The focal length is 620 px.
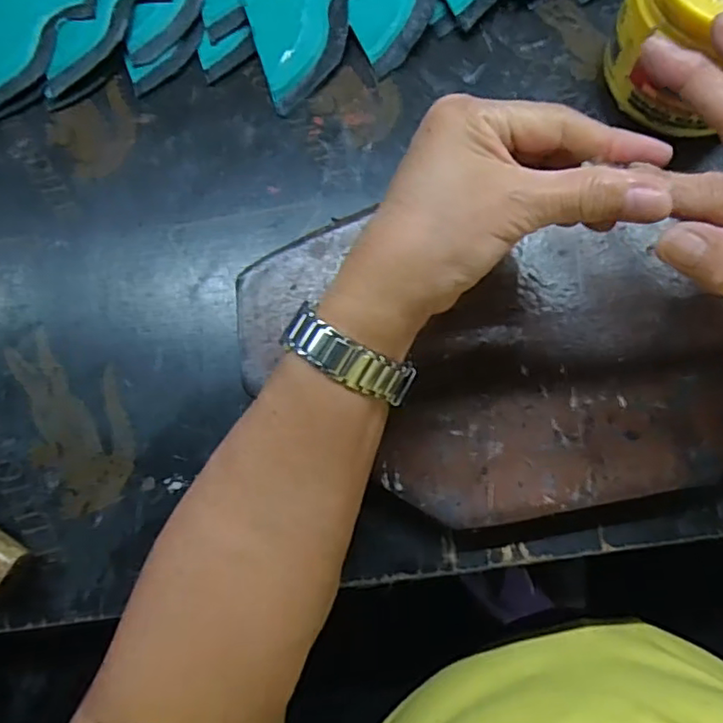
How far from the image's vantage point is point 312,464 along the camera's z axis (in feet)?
0.82

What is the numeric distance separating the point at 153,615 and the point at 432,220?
19.1cm

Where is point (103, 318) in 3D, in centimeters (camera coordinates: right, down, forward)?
(-14.6, -2.5, 35.8)

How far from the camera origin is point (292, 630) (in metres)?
0.26

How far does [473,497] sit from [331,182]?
198mm

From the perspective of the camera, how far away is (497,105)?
0.23 meters

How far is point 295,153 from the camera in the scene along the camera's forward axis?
0.37m

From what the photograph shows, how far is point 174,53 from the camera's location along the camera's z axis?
387mm

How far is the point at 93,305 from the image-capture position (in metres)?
0.36

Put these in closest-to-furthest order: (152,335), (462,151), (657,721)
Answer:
(462,151) → (657,721) → (152,335)

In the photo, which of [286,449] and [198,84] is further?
[198,84]

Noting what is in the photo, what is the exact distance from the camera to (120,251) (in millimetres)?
367

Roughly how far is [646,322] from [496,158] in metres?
0.14

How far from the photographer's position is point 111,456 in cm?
33.9

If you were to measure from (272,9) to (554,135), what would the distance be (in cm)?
23.6

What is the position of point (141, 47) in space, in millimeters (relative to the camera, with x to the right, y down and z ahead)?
(-139, -199, 386)

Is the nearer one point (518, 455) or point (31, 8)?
point (518, 455)

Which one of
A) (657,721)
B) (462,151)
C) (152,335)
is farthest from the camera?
(152,335)

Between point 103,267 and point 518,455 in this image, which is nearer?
point 518,455

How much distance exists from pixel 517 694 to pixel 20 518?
0.28 metres

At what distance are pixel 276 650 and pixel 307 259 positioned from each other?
0.19 meters

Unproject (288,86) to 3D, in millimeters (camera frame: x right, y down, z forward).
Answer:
(-45, -170, 374)

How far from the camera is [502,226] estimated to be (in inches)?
8.91
